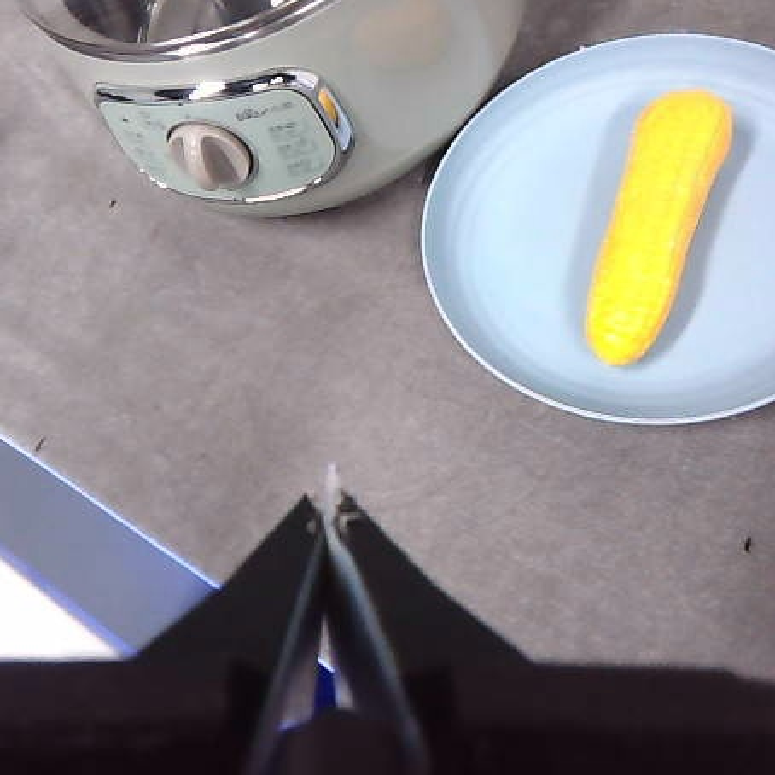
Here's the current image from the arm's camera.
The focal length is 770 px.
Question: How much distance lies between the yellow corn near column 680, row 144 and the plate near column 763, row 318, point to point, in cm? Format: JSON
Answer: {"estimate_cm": 8.3}

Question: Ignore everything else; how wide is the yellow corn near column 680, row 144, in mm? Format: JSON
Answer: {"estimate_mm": 34}

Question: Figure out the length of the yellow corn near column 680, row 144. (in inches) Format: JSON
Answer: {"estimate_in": 5.1}

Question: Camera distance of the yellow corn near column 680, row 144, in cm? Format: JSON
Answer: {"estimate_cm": 33.8}

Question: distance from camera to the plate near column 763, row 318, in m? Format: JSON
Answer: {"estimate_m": 0.331}

